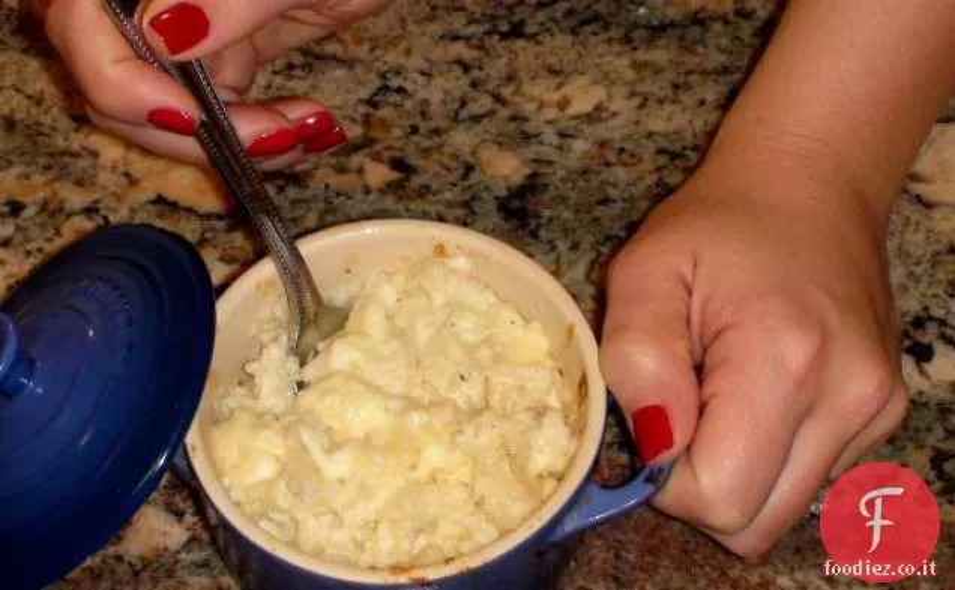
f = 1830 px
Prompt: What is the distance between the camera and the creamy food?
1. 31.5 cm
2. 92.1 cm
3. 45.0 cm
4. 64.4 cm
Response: 3

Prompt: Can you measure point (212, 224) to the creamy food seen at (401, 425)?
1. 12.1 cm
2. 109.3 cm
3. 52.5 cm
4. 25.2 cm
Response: 1

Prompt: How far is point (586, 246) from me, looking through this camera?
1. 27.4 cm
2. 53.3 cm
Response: 2

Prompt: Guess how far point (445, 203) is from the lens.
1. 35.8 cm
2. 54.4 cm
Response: 2

